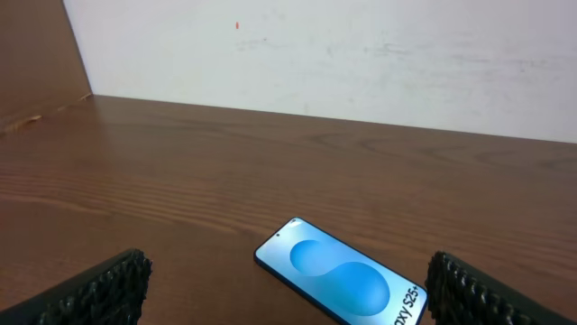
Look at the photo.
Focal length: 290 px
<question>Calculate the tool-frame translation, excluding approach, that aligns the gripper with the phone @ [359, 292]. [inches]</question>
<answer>2.4 in right / 5.8 in down</answer>
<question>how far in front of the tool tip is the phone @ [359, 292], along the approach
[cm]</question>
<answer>11.4 cm</answer>
